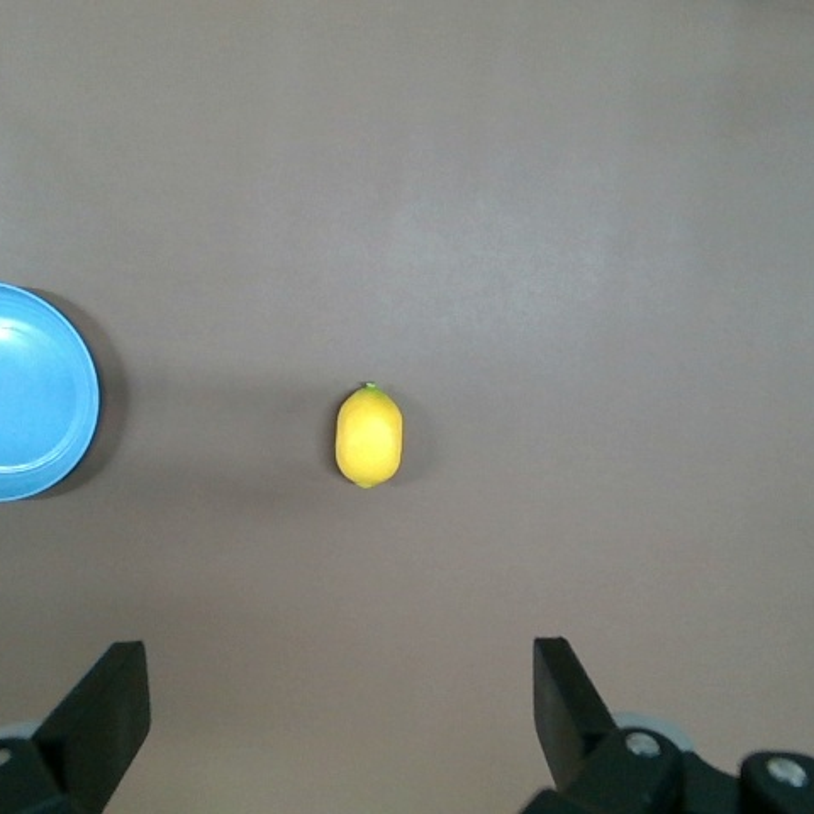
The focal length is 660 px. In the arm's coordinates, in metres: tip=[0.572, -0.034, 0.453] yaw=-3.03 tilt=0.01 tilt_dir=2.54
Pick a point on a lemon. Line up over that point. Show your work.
Lemon: at (370, 436)
Going straight down, the gripper lands at: (364, 421)
Error right in the picture ~ 0.005 m
Error up in the picture ~ -0.013 m
Picture right, in the arm's axes = (cos(yaw), sin(yaw)) = (cos(-3.03), sin(-3.03)) = (-0.994, -0.111)
Picture up, in the arm's axes = (-sin(yaw), cos(yaw)) = (0.111, -0.994)
Move = error right * picture right + error up * picture up = 0.005 * (-0.994, -0.111) + (-0.013) * (0.111, -0.994) = (-0.006, 0.012) m
Goal = tip + move = (0.572, -0.034) + (-0.006, 0.012) = (0.566, -0.022) m
Length of the move = sqrt((-0.006)**2 + 0.012**2) = 0.013 m
Already lined up (within 0.02 m)? 0.013 < 0.02, so yes
